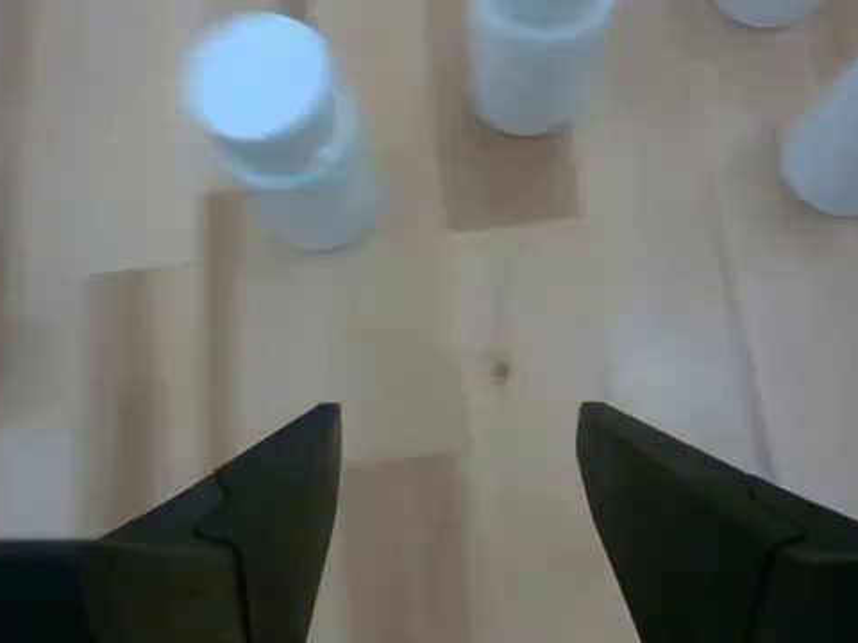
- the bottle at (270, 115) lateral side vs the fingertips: left
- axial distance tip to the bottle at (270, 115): 2 in
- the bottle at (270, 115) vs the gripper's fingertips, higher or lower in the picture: higher
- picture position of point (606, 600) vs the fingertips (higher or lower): lower
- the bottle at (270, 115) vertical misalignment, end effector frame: up 2 in
